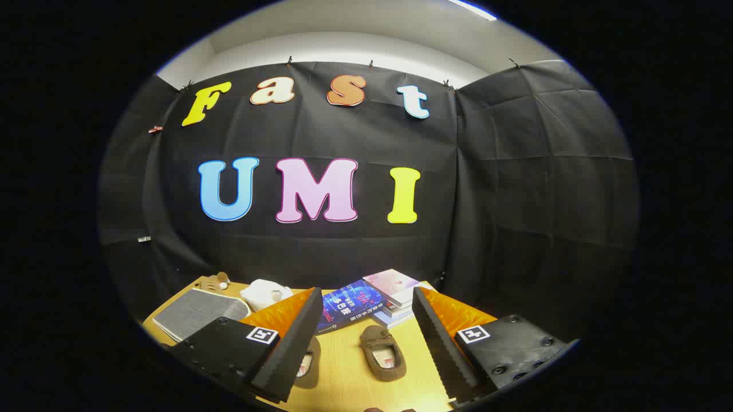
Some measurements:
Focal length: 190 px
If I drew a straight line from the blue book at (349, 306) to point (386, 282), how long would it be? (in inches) 7.4 inches
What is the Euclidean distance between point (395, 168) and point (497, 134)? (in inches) 24.4 inches
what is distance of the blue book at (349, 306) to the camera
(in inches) 20.8 inches
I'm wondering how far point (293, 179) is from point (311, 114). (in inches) 15.0 inches
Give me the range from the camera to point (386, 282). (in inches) 26.1 inches
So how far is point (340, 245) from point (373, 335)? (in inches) 20.0 inches
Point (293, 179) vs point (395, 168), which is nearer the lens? point (293, 179)
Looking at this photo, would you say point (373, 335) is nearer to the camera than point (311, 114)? yes
